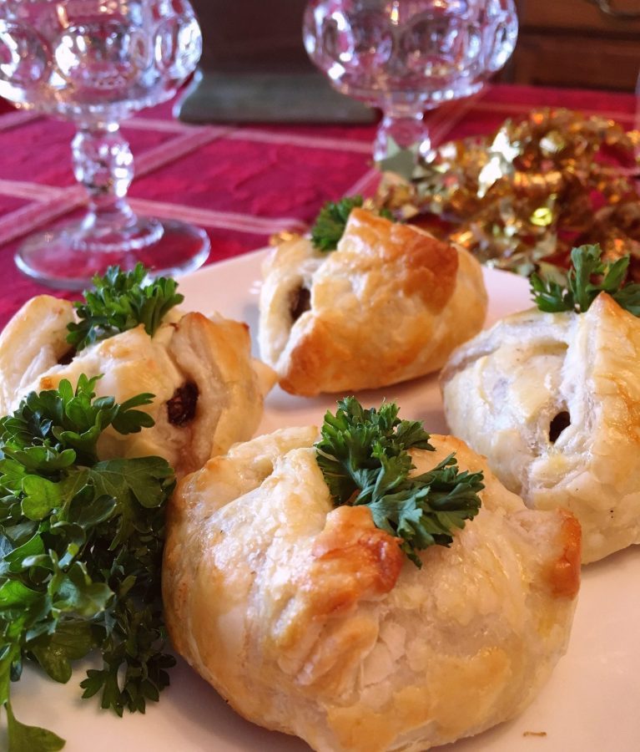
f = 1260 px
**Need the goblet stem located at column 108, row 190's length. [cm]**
5.3 centimeters

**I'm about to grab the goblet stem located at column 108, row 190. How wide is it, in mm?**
17 millimeters

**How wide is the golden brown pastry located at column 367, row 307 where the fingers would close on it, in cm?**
7.3 centimeters

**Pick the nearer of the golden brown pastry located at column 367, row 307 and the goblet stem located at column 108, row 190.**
the golden brown pastry

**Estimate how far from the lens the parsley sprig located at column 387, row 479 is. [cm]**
29.7 centimeters

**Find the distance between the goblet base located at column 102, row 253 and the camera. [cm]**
51.0 centimeters

